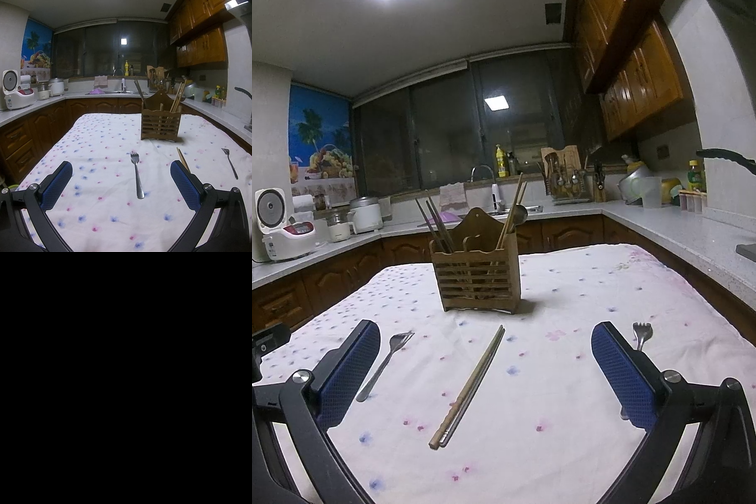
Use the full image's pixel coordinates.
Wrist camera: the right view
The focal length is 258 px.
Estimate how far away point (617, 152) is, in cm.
181.7
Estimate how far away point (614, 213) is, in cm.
109.8
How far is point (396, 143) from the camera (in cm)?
228.8
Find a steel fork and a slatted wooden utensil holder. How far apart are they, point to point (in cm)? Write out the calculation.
Steel fork: at (385, 365), depth ≈ 32.1 cm
Slatted wooden utensil holder: at (479, 276), depth ≈ 44.9 cm
Offset in the image plane ≈ 17.7 cm
Depth offset = 44.9 - 32.1 = 12.8 cm
Total distance = √(offset in the image plane² + depth offset²) = √(17.7² + 12.8²) = 21.8 cm
